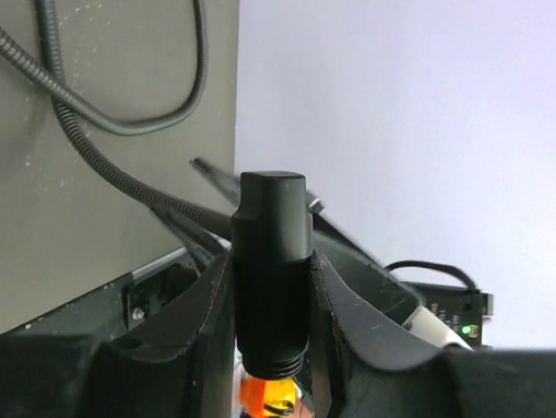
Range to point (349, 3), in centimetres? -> 73.5 centimetres
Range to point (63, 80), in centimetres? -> 36.5 centimetres
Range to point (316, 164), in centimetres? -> 79.0 centimetres
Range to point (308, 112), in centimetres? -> 78.0 centimetres
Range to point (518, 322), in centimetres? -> 73.9 centimetres
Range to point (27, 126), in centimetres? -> 34.0 centimetres
